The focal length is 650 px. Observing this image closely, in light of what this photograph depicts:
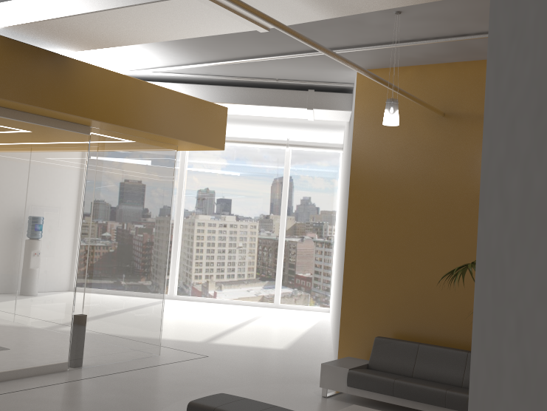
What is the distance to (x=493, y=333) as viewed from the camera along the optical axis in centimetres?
128

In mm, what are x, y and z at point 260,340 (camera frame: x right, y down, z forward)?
(-234, 2516, 12322)

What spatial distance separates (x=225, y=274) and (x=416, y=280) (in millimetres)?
9485

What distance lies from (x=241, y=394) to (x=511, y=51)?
7499 millimetres

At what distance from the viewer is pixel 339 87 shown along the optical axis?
426 inches

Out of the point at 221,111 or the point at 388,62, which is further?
the point at 221,111

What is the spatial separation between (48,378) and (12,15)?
4420 mm

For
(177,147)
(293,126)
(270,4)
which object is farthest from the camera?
(293,126)

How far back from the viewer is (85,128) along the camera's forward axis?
8.86 metres

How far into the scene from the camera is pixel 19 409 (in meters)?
6.93

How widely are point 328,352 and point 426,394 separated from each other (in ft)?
13.6

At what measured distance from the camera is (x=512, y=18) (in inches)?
50.4

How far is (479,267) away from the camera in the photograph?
1424 mm

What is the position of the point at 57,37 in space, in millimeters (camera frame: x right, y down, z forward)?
(-2437, -1893, 7347)

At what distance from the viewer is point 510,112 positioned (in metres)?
1.26

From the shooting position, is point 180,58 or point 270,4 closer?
point 270,4

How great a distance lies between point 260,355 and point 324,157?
798cm

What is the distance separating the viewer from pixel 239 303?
17628mm

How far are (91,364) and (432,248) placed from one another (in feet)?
16.2

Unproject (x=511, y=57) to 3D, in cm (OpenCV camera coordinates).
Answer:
(47, -29, 127)

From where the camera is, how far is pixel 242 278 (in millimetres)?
17685

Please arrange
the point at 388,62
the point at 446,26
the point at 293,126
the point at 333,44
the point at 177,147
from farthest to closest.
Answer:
the point at 293,126 → the point at 177,147 → the point at 388,62 → the point at 333,44 → the point at 446,26

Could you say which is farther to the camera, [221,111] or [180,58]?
[221,111]
